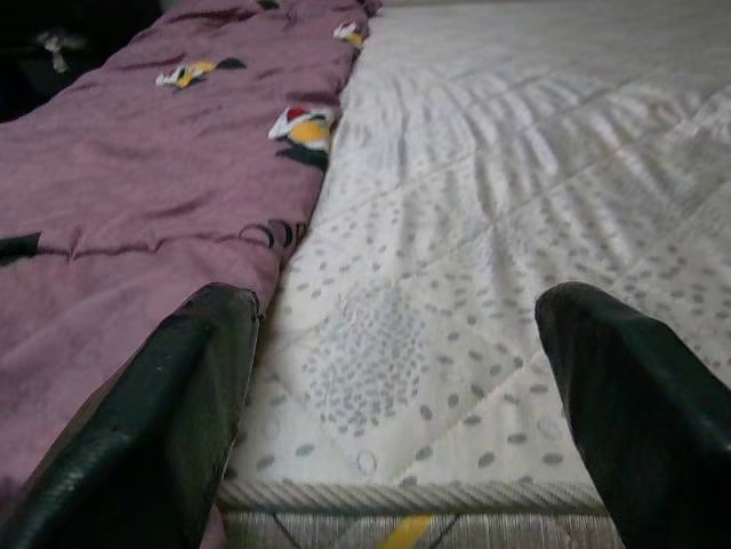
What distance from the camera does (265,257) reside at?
30.5 cm

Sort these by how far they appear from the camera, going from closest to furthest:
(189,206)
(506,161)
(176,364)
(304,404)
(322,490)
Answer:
(176,364) → (322,490) → (304,404) → (189,206) → (506,161)

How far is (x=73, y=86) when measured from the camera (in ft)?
2.383

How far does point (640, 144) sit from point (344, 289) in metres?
0.352

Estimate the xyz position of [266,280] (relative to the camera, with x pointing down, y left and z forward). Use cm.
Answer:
(0.7, 6.1, 28.9)

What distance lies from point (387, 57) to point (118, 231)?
0.616 metres

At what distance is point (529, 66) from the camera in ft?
2.311

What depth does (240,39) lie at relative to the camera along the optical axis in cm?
84.8

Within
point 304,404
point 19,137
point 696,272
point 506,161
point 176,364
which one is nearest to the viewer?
point 176,364

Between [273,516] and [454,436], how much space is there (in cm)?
8.5

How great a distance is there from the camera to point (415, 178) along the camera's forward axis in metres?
0.424

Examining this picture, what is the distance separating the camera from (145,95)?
2.125 feet

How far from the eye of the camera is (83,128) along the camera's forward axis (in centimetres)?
53.0

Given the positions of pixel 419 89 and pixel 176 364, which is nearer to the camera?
pixel 176 364

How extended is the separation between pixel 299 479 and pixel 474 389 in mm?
94

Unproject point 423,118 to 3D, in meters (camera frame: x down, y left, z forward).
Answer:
(-0.177, -0.068, 0.548)

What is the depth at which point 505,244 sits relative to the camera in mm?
333

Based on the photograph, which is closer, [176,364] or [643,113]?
[176,364]

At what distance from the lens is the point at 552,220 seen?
0.355 m

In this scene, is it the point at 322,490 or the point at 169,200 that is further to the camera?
the point at 169,200

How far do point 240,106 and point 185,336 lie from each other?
0.524m

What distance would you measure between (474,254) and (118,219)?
25.8cm

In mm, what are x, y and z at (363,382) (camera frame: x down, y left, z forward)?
(58, 1, 240)
